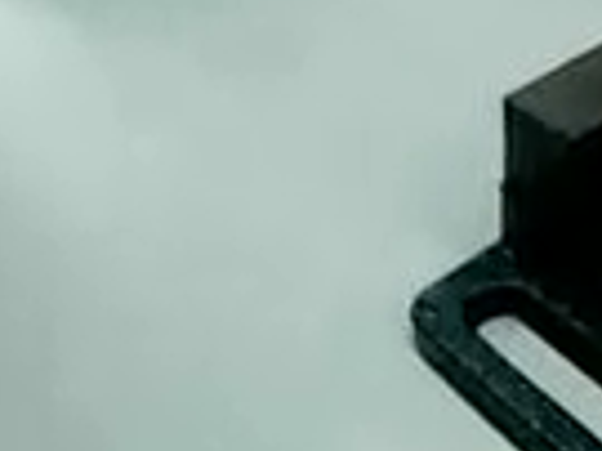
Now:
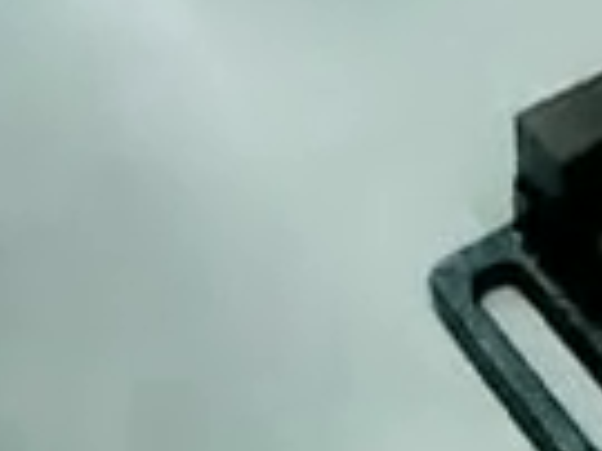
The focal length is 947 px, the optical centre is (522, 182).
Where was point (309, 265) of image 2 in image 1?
[257, 316]
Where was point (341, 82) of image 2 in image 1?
[268, 114]
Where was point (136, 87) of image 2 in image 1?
[31, 141]
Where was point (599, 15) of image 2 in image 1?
[552, 21]
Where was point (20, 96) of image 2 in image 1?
out of view
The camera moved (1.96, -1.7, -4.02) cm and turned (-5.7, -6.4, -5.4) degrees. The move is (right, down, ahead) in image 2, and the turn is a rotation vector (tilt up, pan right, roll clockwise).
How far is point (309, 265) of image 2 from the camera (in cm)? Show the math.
In image 1: (257, 316)
Lens distortion: too large to triangulate
Estimated depth ~ 23.9 cm
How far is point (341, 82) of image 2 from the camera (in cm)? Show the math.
In image 1: (268, 114)
Lens distortion: too large to triangulate
Estimated depth ~ 29.3 cm
